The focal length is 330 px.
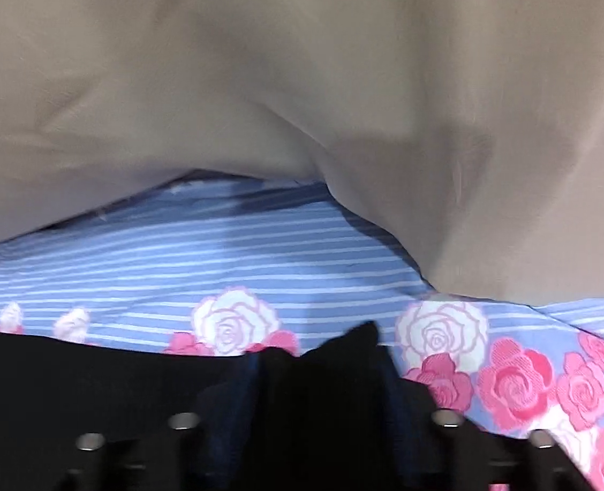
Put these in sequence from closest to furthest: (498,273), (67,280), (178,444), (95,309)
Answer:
(178,444)
(498,273)
(95,309)
(67,280)

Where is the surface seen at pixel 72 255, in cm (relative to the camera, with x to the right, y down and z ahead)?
(-16.0, 0.4, 19.0)

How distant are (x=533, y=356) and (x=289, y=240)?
12.1 cm

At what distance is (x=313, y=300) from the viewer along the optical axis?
138 millimetres

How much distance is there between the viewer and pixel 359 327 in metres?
0.126

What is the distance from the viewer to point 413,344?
11.9cm

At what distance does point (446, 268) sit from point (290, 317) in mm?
66

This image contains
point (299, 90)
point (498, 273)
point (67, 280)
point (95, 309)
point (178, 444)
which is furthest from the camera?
point (67, 280)

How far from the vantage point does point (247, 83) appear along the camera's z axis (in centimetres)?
8.7

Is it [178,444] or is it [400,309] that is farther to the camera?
[400,309]

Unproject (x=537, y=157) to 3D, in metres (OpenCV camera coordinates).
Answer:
(0.055, -0.022, 0.062)

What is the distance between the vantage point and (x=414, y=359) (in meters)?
0.115

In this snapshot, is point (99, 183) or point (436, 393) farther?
point (99, 183)

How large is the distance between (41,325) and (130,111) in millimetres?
162

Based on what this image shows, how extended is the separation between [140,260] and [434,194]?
15.6 centimetres

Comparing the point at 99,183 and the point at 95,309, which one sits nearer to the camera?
the point at 99,183

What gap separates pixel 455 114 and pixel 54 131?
131 millimetres

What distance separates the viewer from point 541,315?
0.110m

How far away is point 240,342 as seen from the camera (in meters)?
0.133

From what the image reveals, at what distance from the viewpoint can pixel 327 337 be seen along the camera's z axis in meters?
0.128

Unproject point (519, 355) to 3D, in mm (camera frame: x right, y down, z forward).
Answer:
(85, 41, 103)

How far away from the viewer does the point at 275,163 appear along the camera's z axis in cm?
12.9

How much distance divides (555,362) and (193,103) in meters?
0.163
